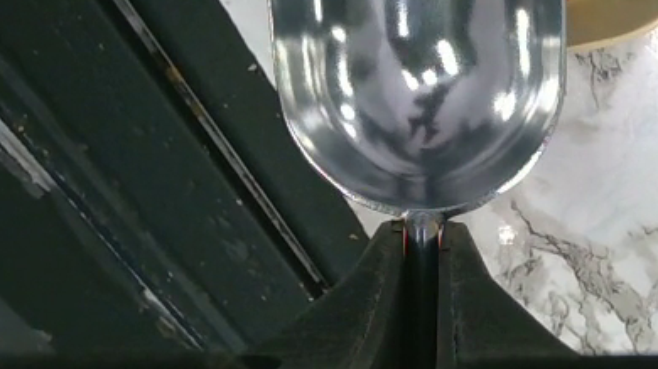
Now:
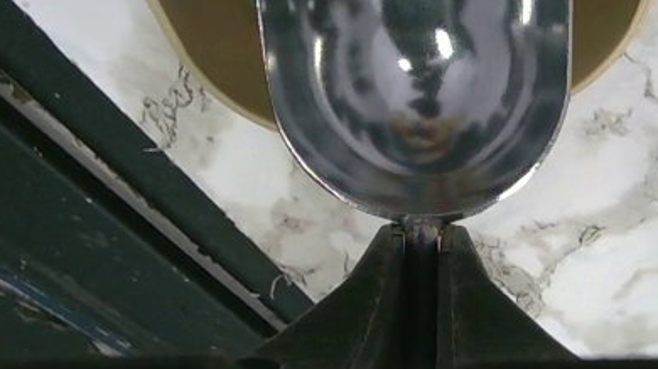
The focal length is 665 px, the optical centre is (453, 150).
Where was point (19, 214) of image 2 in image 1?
[178, 218]
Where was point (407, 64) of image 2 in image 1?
moved
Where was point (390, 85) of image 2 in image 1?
moved
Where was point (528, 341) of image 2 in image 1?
on the gripper
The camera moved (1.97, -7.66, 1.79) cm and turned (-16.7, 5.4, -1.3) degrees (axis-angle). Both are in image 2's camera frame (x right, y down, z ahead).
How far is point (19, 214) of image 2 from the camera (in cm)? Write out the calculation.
In image 1: (178, 218)
Lens distortion: small
Without the rotation = (178, 218) rotated by (16.7, -5.4, 1.3) degrees = (97, 13)
Parallax in y = 13 - 214 = -201 px
Pixels from centre = 13 - 150 = -137 px
Depth = (focal length * move down - pixels from centre * move ahead) / parallax = (665 * (-7.66) - (-137) * 1.79) / (-201) = (-5093.9 - (-245.23)) / (-201) = -4848.67 / (-201) = 24.1 cm
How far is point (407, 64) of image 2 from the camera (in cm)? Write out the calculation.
In image 1: it moved, so can't triangulate
Estimated depth ~ 12.4 cm
